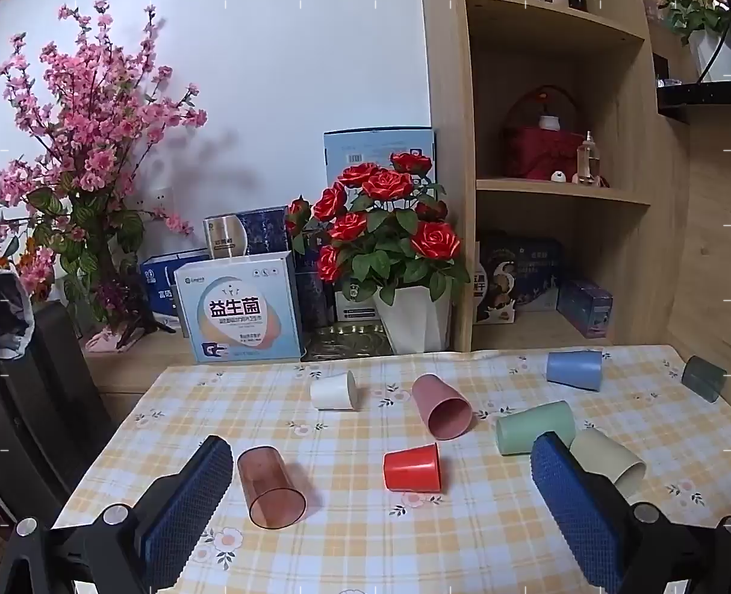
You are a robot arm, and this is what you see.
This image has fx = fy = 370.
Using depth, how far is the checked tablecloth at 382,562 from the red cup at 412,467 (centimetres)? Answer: 12 centimetres
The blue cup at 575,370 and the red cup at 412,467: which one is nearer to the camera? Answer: the red cup
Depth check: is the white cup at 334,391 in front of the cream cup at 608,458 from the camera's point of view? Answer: no
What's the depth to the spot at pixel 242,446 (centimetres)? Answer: 53 centimetres
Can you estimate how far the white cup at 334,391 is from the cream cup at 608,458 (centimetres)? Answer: 43 centimetres
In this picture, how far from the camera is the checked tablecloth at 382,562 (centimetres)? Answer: 33 centimetres
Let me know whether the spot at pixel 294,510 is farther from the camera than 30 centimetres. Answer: yes
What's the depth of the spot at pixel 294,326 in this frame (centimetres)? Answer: 83 centimetres
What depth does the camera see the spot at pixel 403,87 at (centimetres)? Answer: 90 centimetres
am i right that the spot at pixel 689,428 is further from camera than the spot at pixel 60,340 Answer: no
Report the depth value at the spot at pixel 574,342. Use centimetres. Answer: 83 centimetres
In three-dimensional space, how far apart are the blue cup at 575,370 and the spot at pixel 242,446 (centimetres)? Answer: 60 centimetres
